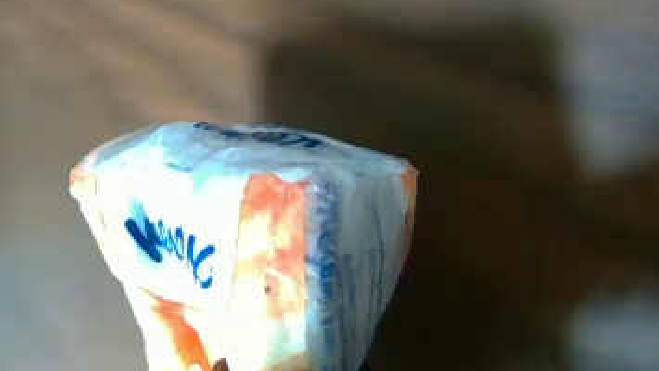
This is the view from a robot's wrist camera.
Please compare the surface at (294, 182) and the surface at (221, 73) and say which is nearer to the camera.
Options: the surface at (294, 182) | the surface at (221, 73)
the surface at (294, 182)
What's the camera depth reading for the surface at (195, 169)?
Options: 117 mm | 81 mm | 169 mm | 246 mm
81 mm
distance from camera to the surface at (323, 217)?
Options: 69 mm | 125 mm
69 mm
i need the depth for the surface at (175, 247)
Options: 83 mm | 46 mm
83 mm
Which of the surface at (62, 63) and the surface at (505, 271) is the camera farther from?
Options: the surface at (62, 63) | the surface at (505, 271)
the surface at (62, 63)
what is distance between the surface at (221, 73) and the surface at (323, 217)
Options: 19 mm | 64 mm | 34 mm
64 mm
